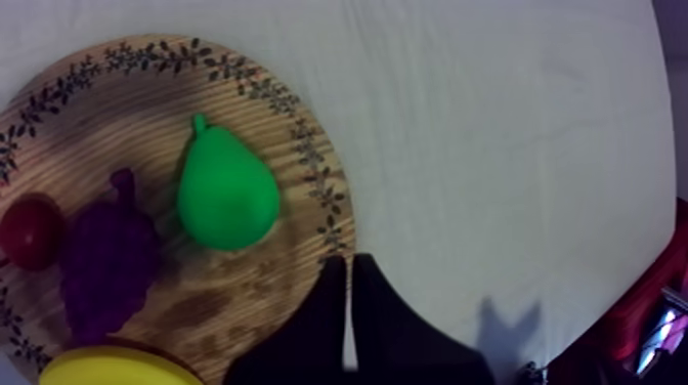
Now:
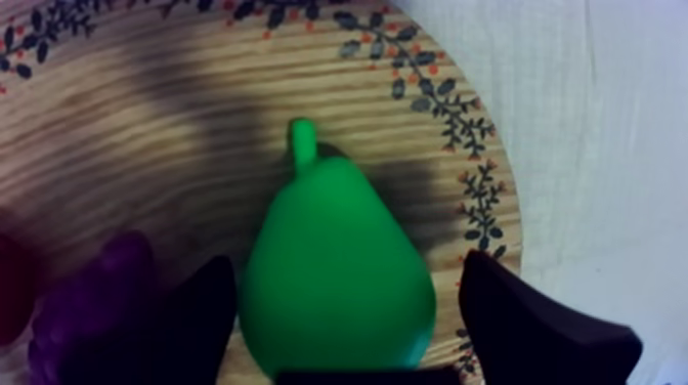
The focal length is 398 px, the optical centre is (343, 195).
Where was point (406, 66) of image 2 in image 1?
[242, 77]
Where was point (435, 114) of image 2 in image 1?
[263, 98]
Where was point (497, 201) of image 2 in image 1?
[313, 139]
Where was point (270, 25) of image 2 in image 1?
[175, 71]
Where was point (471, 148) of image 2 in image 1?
[288, 112]
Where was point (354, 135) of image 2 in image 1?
[224, 117]
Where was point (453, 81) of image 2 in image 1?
[268, 79]
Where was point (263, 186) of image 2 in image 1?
[184, 152]
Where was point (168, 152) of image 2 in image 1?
[134, 142]
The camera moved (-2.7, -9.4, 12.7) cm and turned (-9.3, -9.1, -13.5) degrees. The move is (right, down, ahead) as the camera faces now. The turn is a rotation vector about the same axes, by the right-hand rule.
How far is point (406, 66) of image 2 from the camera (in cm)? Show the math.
Match in image 1: (242, 77)
Lens distortion: too large to triangulate
Depth by eye ≈ 13.9 cm
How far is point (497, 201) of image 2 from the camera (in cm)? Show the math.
Match in image 1: (313, 139)
Lens distortion: too large to triangulate
Depth by eye ≈ 16.7 cm
